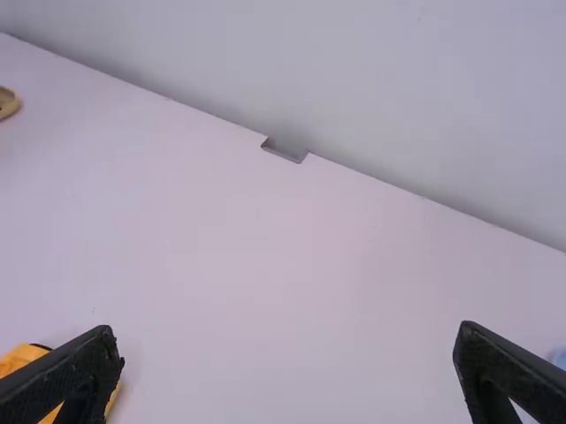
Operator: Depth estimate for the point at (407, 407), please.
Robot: It's about 11.7in away.
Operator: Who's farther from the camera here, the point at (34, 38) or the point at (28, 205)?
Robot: The more distant is the point at (34, 38).
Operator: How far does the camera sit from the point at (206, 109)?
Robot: Approximately 22.3in.
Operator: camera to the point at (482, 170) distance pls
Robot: Roughly 16.7in.
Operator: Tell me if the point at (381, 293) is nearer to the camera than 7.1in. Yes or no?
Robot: no
